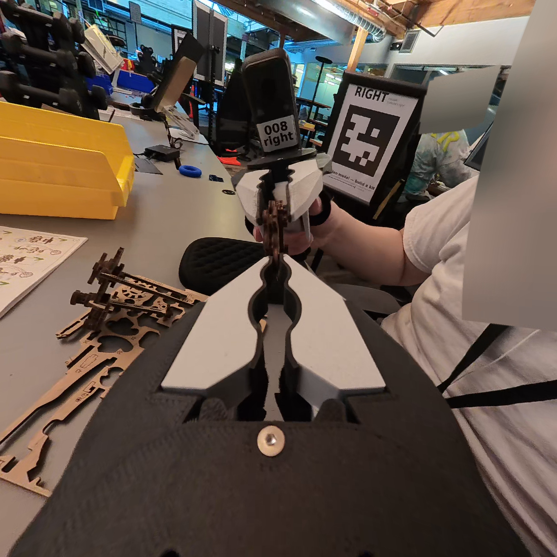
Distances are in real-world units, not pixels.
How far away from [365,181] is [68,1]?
6.991 meters

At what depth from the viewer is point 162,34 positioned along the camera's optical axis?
4.808 m

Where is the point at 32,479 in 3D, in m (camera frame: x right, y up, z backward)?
(-0.142, -0.117, -0.135)

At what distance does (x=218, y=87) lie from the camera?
146.0cm

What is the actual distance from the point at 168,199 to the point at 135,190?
6.7 cm

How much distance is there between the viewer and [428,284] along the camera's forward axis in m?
0.343

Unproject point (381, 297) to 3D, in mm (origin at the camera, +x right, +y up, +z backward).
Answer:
(260, -47, -590)

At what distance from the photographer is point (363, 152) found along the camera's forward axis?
0.685 m

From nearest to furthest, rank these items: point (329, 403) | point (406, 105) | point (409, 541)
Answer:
point (409, 541)
point (329, 403)
point (406, 105)

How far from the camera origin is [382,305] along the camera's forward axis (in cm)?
56.4

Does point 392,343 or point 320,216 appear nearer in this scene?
point 392,343

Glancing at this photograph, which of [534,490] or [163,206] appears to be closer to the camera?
[534,490]

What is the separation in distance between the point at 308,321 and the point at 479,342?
255mm

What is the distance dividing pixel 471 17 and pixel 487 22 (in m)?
0.381

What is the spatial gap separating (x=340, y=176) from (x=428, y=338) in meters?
0.606

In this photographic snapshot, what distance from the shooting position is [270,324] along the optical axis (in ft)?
0.901

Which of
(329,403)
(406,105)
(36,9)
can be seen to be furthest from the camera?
(36,9)

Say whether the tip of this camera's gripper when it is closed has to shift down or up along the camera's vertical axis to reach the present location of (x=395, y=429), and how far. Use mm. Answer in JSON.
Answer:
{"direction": "down", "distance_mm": 50}

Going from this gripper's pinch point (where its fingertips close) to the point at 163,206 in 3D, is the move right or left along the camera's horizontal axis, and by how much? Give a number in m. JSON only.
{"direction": "left", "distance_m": 0.219}

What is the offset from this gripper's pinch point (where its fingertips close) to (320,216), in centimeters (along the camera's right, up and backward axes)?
(4.2, 4.5, -7.4)

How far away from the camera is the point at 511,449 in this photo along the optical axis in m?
0.204

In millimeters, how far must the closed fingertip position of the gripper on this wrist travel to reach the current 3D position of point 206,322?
78

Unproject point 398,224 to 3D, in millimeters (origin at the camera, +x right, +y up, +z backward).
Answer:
(864, 391, -1688)

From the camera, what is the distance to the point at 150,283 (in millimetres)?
269

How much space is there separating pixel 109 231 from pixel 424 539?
0.424m

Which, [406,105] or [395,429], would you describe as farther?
[406,105]

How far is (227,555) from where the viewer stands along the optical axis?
0.037 m
